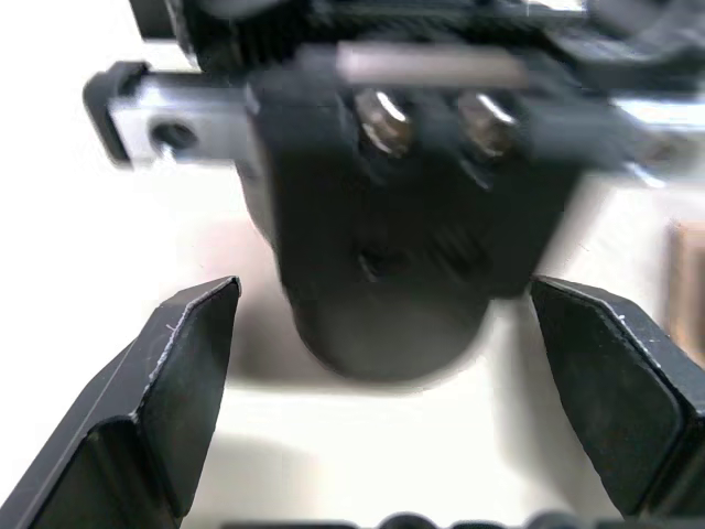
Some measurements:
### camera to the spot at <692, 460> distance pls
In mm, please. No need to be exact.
about 57 millimeters

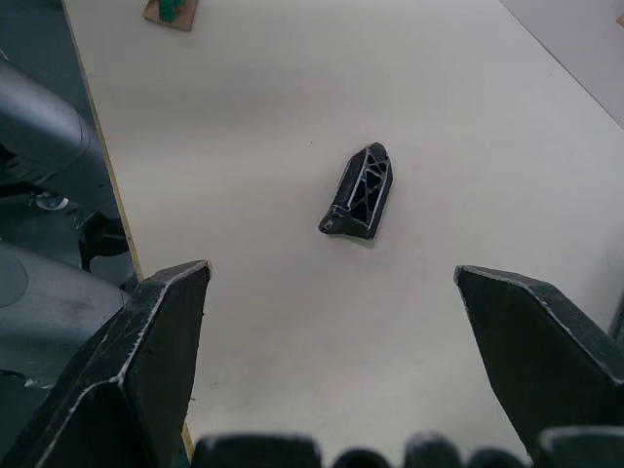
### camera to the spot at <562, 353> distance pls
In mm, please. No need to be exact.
about 65 millimeters

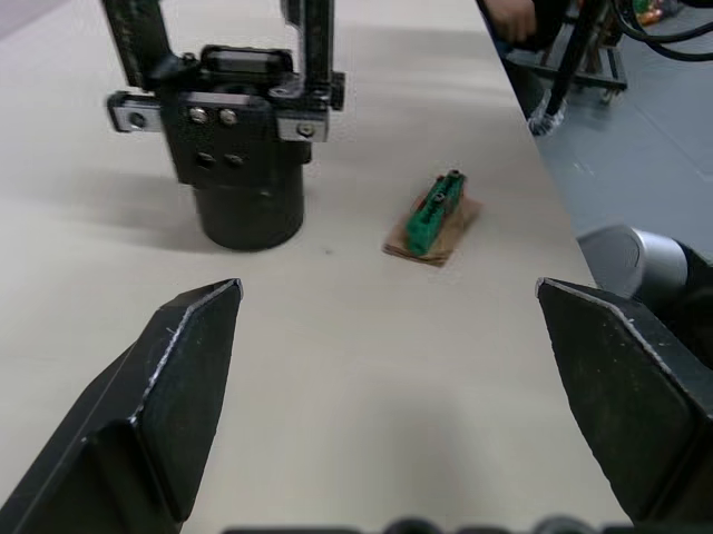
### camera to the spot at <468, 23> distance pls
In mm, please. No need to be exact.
about 403 millimeters

